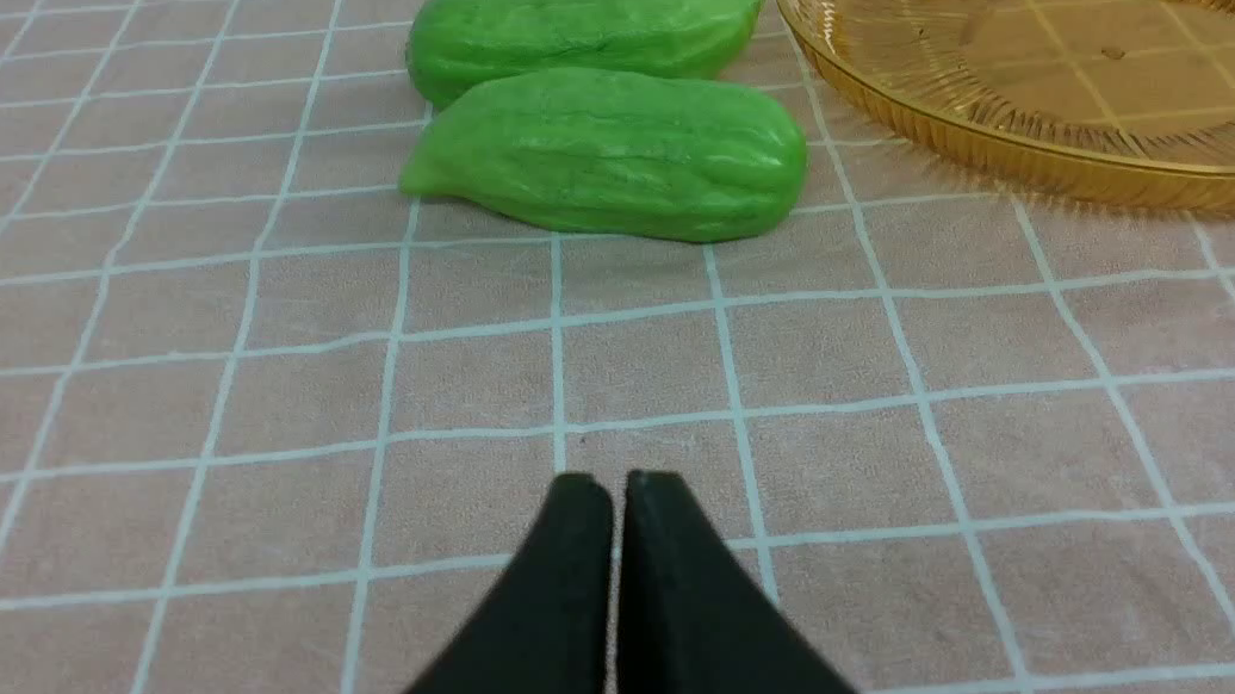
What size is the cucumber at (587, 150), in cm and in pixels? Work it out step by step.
True span ≈ 12.3 cm
Endpoints: (421, 136), (806, 169)
Span in the image = √((806 - 421)² + (169 - 136)²) = 386 px
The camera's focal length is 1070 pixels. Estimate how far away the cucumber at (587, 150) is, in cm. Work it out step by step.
Distance from the camera = focal length · true span / span in the image = 1070 · 12.3 / 386 = 34.1 cm
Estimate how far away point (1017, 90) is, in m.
0.379
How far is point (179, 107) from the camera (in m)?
0.423
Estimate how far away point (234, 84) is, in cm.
43.4
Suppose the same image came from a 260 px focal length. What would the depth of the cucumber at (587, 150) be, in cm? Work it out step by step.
Distance from the camera = focal length · true span / span in the image = 260 · 12.3 / 386 = 8.3 cm
